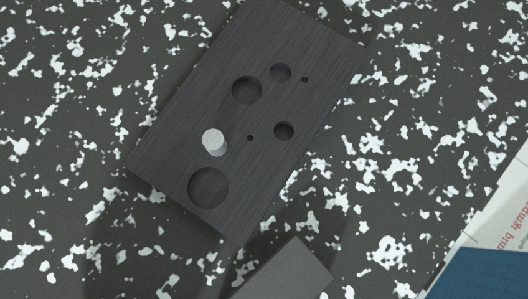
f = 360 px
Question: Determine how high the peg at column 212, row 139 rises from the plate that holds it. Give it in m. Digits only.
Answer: 0.023

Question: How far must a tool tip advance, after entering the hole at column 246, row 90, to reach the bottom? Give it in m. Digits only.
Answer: 0.010

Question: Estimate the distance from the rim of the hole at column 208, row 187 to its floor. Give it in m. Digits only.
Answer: 0.008

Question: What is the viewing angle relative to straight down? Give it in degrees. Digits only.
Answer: 12

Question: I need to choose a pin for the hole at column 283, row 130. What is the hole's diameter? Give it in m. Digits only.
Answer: 0.016

